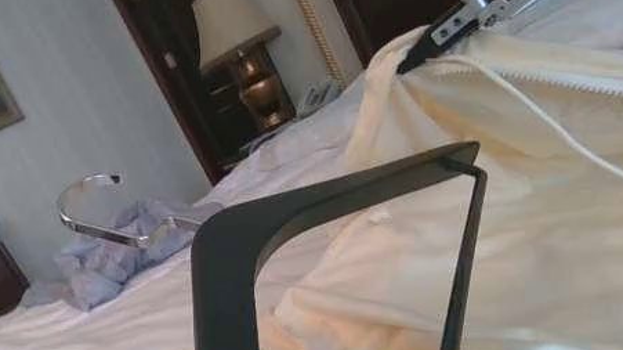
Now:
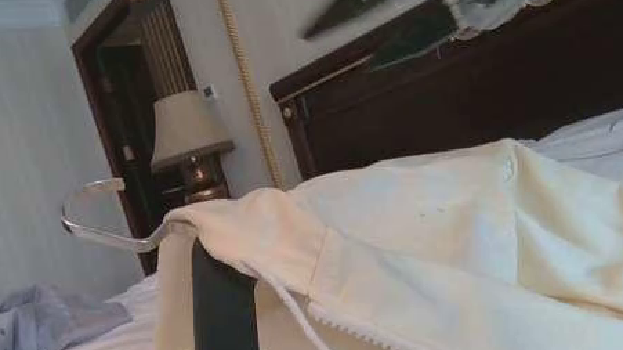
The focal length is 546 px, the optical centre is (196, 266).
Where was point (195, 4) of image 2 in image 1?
out of view
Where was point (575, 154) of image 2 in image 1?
out of view
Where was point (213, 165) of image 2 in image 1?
[261, 56]
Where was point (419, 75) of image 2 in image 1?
out of view
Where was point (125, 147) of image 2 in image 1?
[165, 55]
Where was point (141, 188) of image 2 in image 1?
[190, 96]
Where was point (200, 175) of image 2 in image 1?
[251, 68]
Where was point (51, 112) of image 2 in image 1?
[88, 35]
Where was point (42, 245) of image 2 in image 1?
[107, 169]
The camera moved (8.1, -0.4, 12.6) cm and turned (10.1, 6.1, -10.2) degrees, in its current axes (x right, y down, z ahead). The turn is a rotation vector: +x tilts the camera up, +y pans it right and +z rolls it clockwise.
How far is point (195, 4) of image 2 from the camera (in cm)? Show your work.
In image 1: out of view, so can't triangulate
Depth ≈ 265.8 cm
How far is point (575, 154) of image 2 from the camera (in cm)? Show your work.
In image 1: out of view, so can't triangulate
Depth ≈ 86.5 cm
